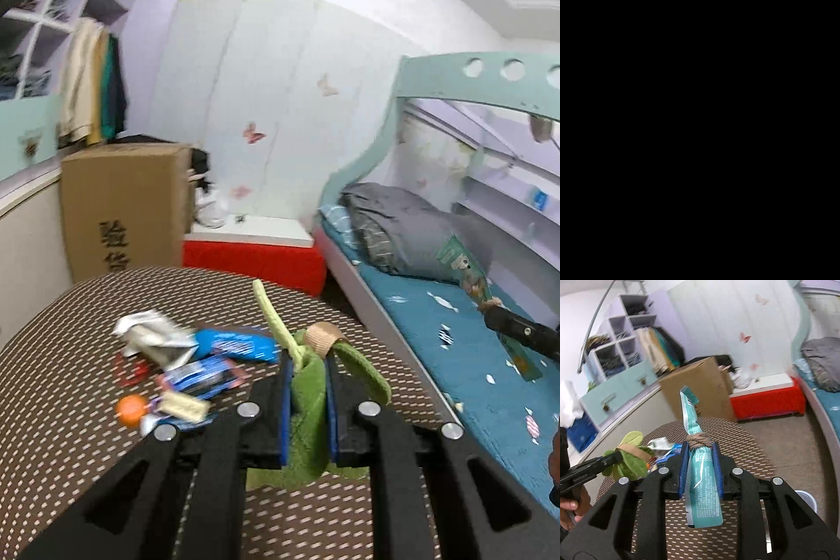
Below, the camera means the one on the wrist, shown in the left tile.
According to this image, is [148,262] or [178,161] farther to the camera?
[148,262]

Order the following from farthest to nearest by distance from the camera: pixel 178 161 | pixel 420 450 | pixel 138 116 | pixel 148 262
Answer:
1. pixel 138 116
2. pixel 148 262
3. pixel 178 161
4. pixel 420 450

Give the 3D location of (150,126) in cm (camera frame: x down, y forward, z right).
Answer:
(-84.7, 119.2, -73.1)

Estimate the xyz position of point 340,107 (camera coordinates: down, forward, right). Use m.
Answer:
(-1.034, 1.343, 0.335)

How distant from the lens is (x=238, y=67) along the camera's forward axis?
112.2 centimetres

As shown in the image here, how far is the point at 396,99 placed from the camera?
1.303 meters

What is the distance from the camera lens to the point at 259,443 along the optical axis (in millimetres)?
71

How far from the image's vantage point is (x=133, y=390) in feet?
0.762

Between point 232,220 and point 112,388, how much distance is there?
136.0 cm

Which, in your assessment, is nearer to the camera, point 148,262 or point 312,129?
point 148,262

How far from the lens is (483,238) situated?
50.02 inches

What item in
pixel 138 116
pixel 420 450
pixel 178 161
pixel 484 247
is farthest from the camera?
pixel 484 247

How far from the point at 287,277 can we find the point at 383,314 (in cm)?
63.8

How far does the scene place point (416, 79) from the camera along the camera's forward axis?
3.541ft

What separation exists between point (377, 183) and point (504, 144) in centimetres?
97.5

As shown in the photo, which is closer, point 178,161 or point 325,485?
point 325,485

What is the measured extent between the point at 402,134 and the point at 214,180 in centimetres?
125.3

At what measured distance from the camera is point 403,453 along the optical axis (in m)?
0.056

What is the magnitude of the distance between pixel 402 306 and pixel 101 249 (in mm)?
1181

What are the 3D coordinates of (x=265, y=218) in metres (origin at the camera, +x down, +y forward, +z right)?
(-0.381, 1.639, -0.091)

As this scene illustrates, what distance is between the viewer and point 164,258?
36.25 inches

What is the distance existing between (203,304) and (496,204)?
80.78 inches

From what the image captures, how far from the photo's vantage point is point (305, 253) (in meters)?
1.443
